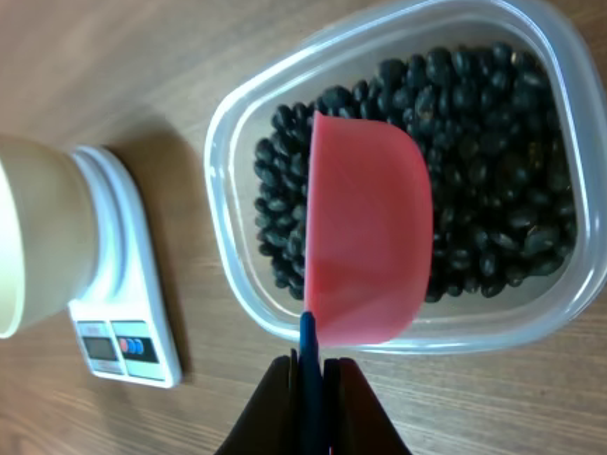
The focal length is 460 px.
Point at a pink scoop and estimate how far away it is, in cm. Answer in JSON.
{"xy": [376, 305], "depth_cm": 11.5}
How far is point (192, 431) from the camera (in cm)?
39.4
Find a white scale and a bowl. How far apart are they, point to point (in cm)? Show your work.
White scale: at (118, 314), depth ≈ 40.1 cm
Bowl: at (470, 13), depth ≈ 13.9 cm
Difference in the image plane ≈ 26.9 cm
Depth difference = 40.1 − 13.9 = 26.2 cm
Distance = √(difference in the image plane² + depth difference²) = √(26.9² + 26.2²) = 37.6 cm
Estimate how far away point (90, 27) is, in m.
0.41
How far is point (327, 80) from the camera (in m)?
0.19
